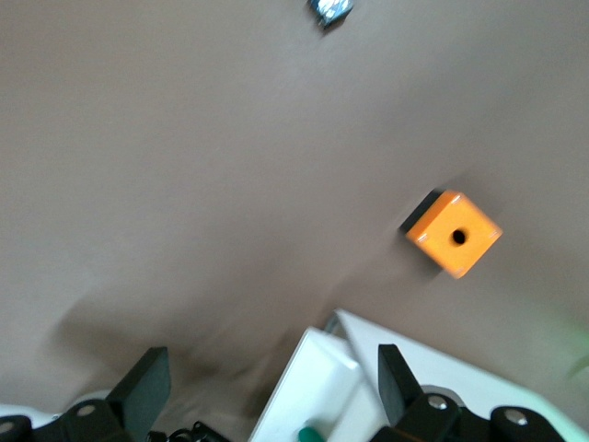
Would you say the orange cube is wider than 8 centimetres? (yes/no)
Yes.
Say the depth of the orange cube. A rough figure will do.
42 centimetres.
